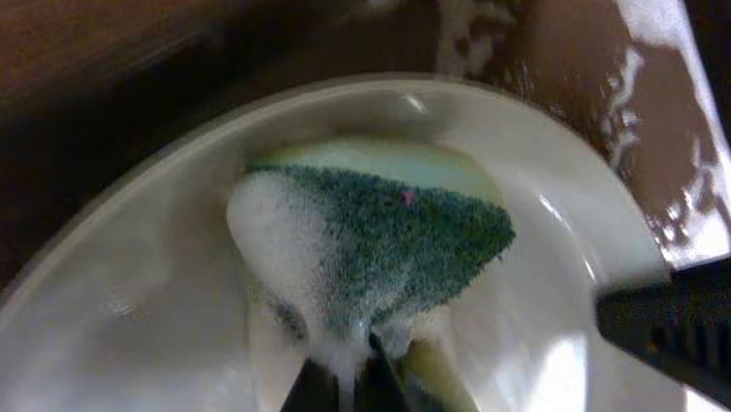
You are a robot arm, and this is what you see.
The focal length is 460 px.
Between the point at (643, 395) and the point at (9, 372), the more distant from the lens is the point at (643, 395).
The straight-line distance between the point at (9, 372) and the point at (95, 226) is 3.0 cm.
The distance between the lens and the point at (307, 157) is 8.2 cm.
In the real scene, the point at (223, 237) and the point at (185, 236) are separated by 0.7 cm, point to point.
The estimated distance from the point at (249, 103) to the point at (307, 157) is 2.7 cm.
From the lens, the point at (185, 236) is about 8.9 cm away.
